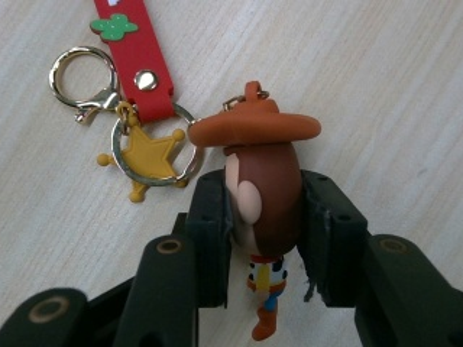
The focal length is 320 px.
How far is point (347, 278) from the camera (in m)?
0.075
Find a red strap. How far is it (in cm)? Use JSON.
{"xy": [136, 49], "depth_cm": 10.6}
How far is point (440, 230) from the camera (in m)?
0.114
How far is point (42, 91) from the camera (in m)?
0.112
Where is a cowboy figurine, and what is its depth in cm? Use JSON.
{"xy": [255, 132], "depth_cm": 7.2}
